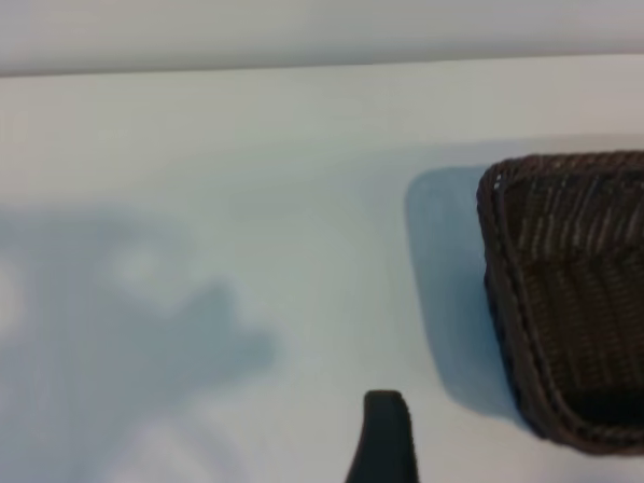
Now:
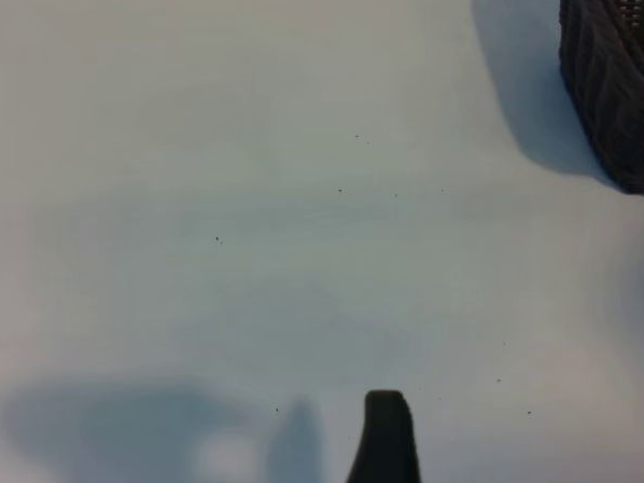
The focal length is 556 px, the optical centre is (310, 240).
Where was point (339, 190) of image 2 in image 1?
out of view
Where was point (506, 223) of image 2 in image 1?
out of view
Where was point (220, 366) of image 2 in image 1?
out of view
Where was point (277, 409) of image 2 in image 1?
out of view
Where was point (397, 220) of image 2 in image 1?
out of view
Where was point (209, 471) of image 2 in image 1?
out of view
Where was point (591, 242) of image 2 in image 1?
out of view
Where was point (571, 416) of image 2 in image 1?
out of view
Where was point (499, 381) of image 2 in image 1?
out of view
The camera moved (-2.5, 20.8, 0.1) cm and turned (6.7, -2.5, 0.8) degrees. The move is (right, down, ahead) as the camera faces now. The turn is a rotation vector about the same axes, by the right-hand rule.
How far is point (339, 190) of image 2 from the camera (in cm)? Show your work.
In image 1: out of view, so can't triangulate
Depth ≈ 26.9 cm
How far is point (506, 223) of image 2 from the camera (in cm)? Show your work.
In image 1: out of view, so can't triangulate
Depth ≈ 25.8 cm
